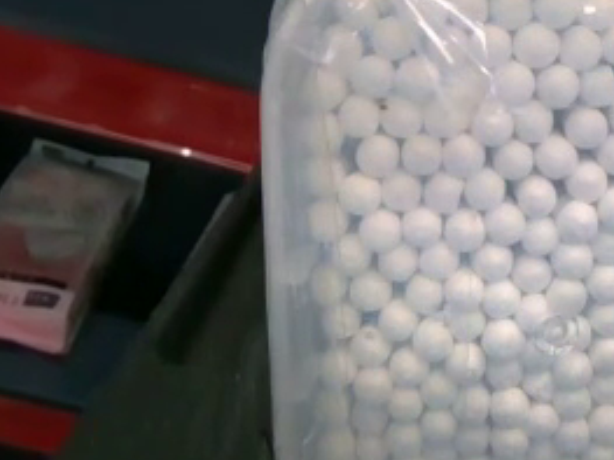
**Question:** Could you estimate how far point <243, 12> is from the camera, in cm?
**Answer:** 39.7cm

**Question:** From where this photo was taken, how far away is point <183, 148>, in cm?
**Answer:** 37.8cm

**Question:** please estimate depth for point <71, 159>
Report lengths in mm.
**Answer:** 816mm

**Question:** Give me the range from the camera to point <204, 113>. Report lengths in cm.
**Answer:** 37.0cm

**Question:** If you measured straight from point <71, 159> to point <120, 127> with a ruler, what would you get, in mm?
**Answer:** 459mm

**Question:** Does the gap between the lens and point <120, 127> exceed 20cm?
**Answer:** yes

